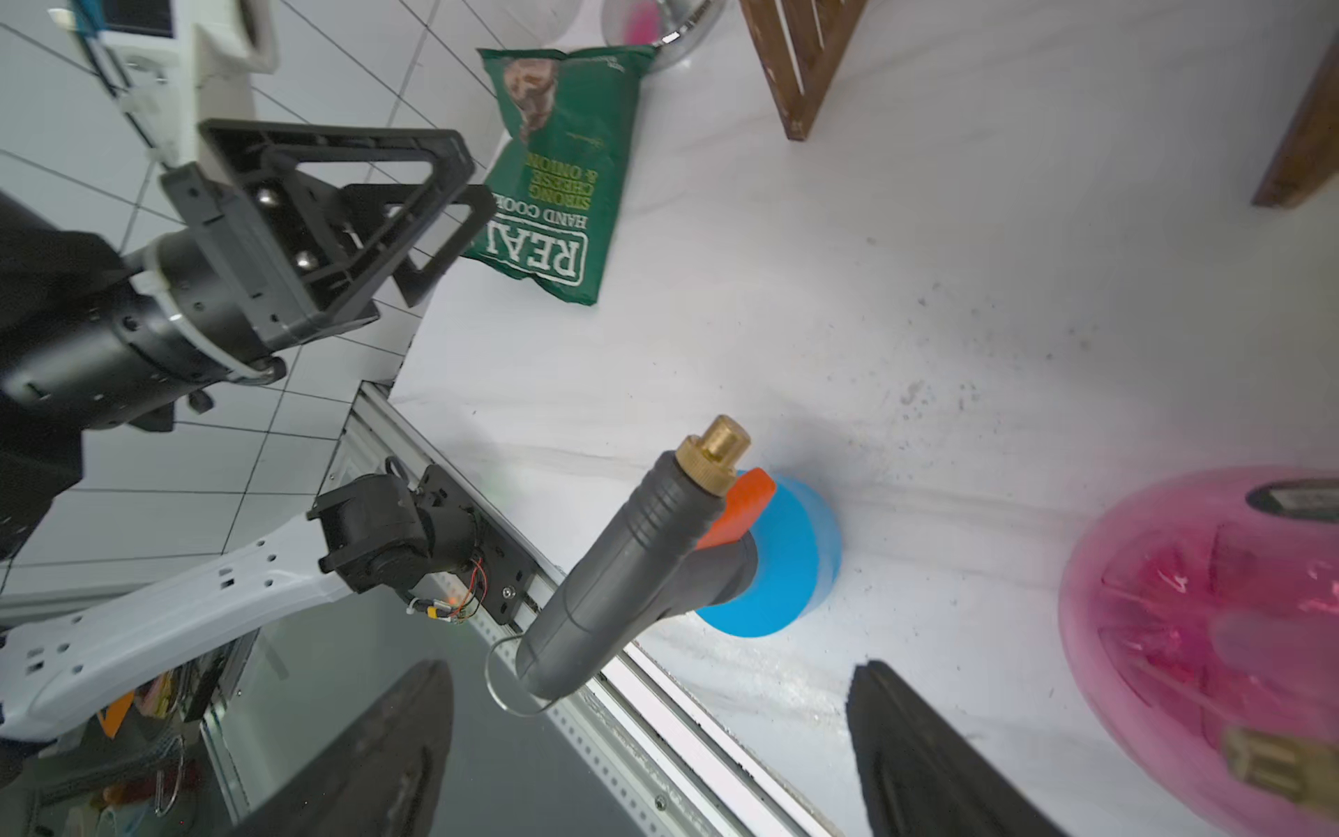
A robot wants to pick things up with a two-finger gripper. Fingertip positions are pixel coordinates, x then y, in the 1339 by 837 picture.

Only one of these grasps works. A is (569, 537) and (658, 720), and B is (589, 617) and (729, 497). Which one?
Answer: A

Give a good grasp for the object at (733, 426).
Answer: [[599, 492], [706, 668]]

